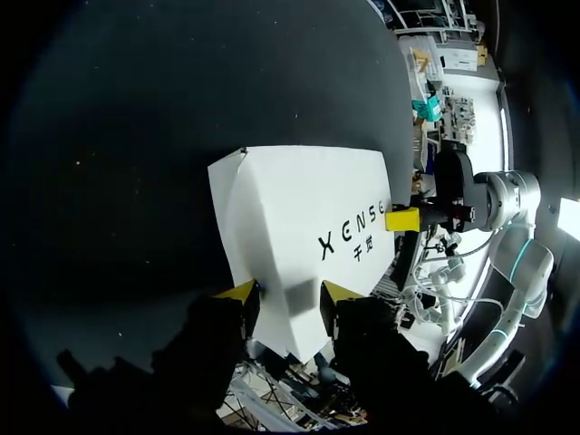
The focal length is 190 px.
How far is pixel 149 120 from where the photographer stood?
0.257 feet

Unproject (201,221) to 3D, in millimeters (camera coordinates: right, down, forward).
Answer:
(-59, 6, 116)

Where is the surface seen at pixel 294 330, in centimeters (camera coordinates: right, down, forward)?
(0.1, 6.7, 9.5)

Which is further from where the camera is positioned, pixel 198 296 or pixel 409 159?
pixel 409 159

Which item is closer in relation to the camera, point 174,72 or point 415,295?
point 174,72

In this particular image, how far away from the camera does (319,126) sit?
178 mm

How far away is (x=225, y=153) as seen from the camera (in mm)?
119

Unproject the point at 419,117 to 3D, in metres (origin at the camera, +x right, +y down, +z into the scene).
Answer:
(1.102, -0.830, 1.232)

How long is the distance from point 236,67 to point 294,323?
17.5cm

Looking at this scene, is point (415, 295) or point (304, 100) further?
point (415, 295)

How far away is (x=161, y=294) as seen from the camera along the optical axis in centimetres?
10.0

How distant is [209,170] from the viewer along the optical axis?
111 mm

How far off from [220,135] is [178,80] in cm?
5.0

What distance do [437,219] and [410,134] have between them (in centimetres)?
43.2

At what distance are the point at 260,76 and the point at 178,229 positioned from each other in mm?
127

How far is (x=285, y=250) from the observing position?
0.309ft

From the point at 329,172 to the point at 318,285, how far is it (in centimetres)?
7.4

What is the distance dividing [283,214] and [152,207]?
78 mm

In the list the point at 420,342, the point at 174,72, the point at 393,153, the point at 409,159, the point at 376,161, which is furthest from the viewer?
the point at 420,342

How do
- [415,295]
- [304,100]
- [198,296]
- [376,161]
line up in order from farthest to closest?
[415,295] > [376,161] > [304,100] > [198,296]

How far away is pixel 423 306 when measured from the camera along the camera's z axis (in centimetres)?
127.5

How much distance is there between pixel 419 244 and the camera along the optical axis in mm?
1119

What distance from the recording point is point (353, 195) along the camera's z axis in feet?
0.49
